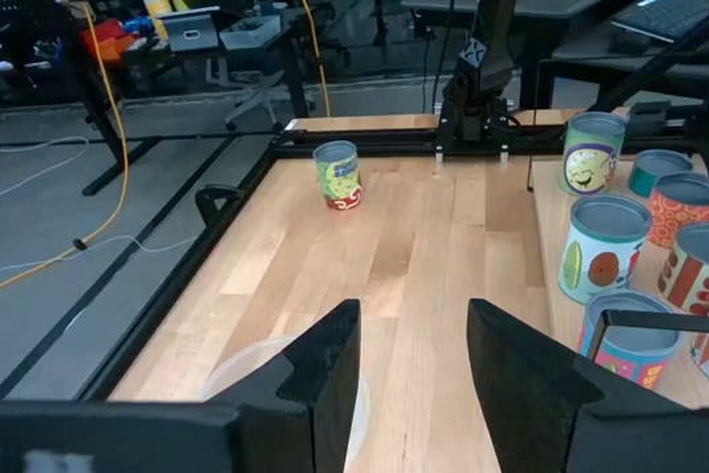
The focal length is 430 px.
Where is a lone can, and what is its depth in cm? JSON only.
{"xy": [336, 175], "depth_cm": 61.5}
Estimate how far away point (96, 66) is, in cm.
203.4
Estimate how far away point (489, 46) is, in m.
0.597
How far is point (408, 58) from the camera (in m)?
3.485
